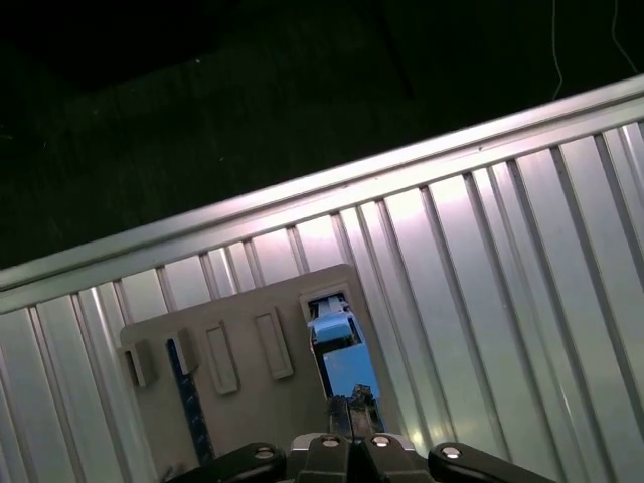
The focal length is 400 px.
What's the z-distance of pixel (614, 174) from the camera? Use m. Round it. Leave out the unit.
0.34
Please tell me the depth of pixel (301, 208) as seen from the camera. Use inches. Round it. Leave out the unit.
14
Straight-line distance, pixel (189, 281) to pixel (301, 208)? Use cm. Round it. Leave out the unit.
11
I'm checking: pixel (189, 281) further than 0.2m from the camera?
yes
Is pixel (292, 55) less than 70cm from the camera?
no
